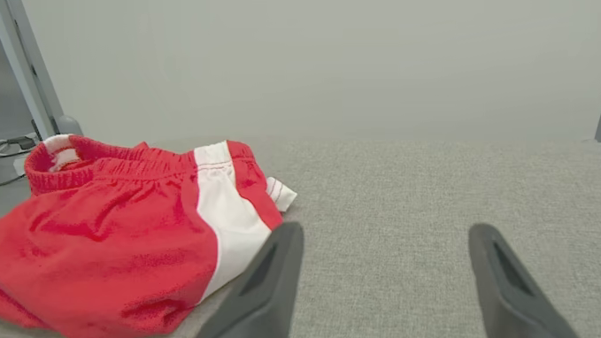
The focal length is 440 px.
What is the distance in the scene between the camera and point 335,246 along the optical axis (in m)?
0.276

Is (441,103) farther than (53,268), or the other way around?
(441,103)

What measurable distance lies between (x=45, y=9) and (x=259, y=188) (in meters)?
0.726

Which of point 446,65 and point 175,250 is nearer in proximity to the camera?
point 175,250

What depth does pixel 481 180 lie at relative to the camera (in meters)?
0.327

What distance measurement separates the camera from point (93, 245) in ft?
0.820

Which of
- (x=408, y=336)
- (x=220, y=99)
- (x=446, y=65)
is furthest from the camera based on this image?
(x=220, y=99)

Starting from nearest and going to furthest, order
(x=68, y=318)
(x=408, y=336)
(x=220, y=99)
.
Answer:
(x=408, y=336)
(x=68, y=318)
(x=220, y=99)

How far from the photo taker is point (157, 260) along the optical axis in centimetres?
23.9

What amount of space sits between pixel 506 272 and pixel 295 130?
0.729 meters

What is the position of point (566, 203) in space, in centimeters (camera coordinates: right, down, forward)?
(19.0, 2.3, 28.0)

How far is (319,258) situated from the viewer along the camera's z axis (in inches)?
10.59

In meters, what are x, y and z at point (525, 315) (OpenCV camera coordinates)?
(0.038, 0.025, 0.066)

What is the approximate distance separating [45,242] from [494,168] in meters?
0.314

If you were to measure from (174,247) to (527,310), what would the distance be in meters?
0.201

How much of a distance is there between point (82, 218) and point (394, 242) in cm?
18.3

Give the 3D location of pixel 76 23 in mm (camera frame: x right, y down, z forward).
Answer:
(-365, -241, 833)

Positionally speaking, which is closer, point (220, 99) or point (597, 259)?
point (597, 259)

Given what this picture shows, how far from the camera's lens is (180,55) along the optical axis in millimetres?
801

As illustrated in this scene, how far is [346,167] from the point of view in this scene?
1.246 ft

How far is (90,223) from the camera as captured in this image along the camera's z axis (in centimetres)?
27.7

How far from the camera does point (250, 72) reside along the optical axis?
0.776 meters

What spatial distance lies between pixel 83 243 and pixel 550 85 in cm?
64.2
